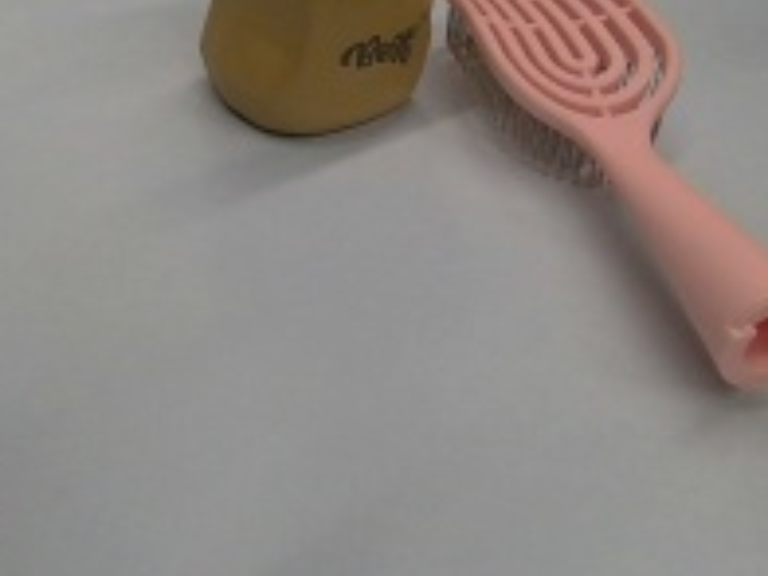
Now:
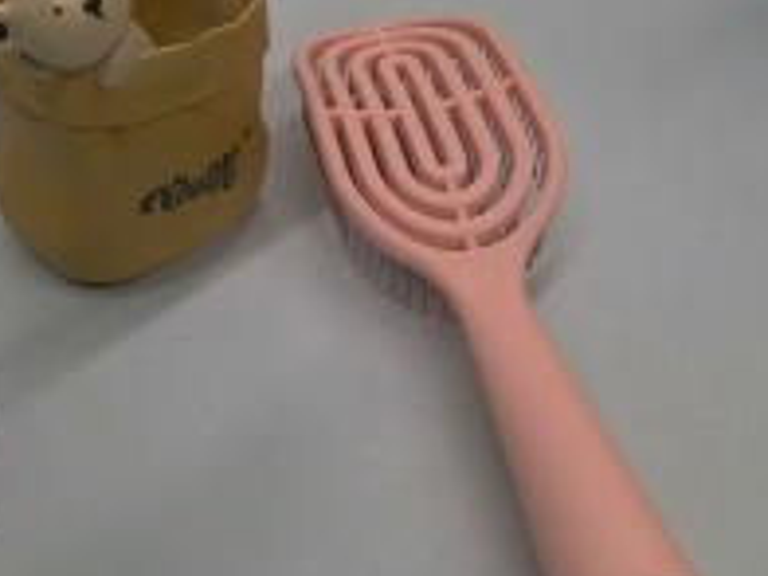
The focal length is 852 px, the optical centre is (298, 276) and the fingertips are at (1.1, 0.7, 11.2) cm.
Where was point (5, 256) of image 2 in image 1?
[208, 112]
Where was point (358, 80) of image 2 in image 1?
[502, 5]
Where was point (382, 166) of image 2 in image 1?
[530, 56]
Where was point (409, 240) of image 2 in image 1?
[557, 106]
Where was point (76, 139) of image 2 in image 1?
out of view
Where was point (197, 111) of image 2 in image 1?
out of view
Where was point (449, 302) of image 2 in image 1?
[588, 152]
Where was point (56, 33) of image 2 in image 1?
out of view
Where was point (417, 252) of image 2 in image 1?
[563, 115]
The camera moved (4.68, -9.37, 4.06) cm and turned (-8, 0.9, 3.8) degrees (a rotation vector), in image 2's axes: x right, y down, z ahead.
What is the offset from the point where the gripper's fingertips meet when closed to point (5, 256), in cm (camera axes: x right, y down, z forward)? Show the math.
In image 1: (208, 112)
Lens distortion: small
With the camera's turn undone = (208, 112) rotated by (8, -0.9, -3.8) degrees = (176, -9)
Shift in y = -9 - 256 = -265 px
Pixels from centre = -9 - 276 = -285 px
Depth = (focal length × move down - pixels from centre × move ahead) / shift = (852 × (-9.37) - (-285) × 4.06) / (-265) = (-7983.24 - (-1157.1)) / (-265) = -6826.14 / (-265) = 25.8 cm
Right of the camera = (x - centre x) × depth / focal length = (5 - 298) × 25.8 / 852 = -8.9 cm
Down from the camera = (y - centre y) × depth / focal length = (256 - 276) × 25.8 / 852 = -0.6 cm
From the fingertips = (right, down, depth) - fingertips = (-8.9, -0.6, 25.8) - (1.1, 0.7, 11.2) = (-10.0, -1.3, 14.6) cm
Would the fingertips close on that exact spot? no
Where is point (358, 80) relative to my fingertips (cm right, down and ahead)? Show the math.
In image 1: (502, 5)
Lens distortion: small
With the camera's turn undone = (502, 5) rotated by (8, -0.9, -3.8) degrees = (476, -145)
Shift in y = -145 - 80 = -225 px
Pixels from centre = -145 - 276 = -421 px
Depth = (focal length × move down - pixels from centre × move ahead) / shift = (852 × (-9.37) - (-421) × 4.06) / (-225) = (-7983.24 - (-1709.26)) / (-225) = -6273.98 / (-225) = 27.9 cm
Right of the camera = (x - centre x) × depth / focal length = (358 - 298) × 27.9 / 852 = 2.0 cm
Down from the camera = (y - centre y) × depth / focal length = (80 - 276) × 27.9 / 852 = -6.4 cm
From the fingertips = (right, down, depth) - fingertips = (2.0, -6.4, 27.9) - (1.1, 0.7, 11.2) = (0.9, -7.1, 16.7) cm
Would the fingertips close on that exact spot? no
